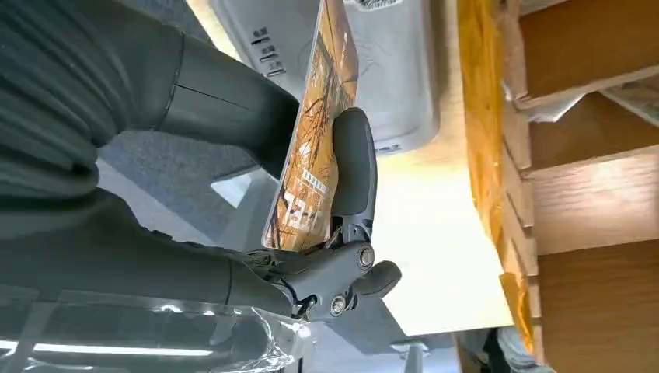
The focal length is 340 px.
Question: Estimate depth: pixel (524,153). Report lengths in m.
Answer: It's 0.116 m away.

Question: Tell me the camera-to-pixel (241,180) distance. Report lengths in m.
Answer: Its depth is about 1.370 m.

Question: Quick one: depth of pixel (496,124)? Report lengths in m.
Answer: Roughly 0.139 m.

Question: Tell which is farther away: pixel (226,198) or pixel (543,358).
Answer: It would be pixel (226,198).

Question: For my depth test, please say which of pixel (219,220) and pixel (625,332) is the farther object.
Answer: Pixel (219,220) is the farther one.

